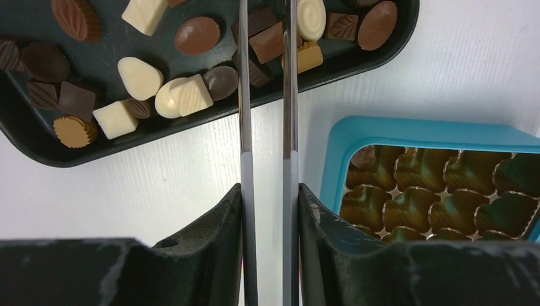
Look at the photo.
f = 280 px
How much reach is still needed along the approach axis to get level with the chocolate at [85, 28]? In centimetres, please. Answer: Approx. 12.2 centimetres.
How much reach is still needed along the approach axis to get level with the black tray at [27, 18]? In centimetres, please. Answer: Approx. 13.8 centimetres.
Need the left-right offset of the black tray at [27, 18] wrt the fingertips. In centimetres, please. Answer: 19.1 centimetres left.
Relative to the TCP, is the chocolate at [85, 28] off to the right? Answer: Nope.
